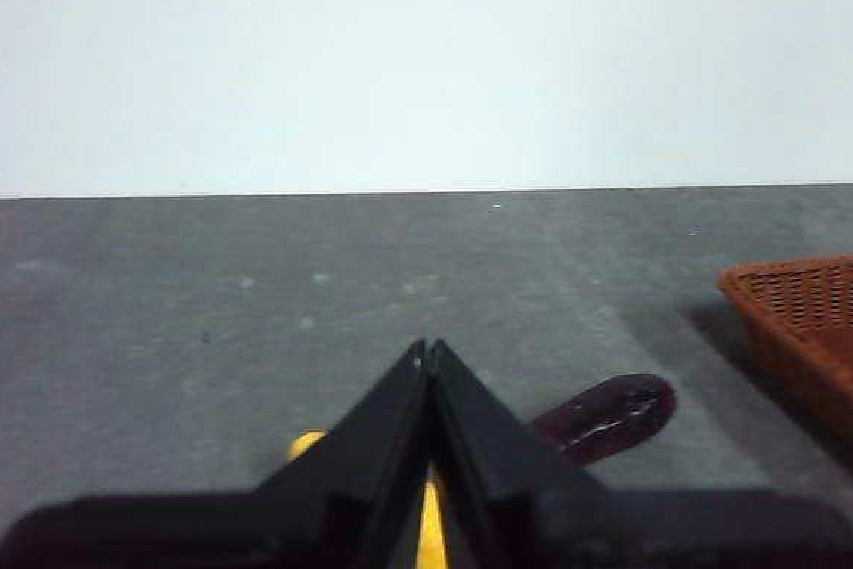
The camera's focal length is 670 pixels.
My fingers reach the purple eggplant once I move 12 centimeters to the right, 19 centimeters down and 24 centimeters forward.
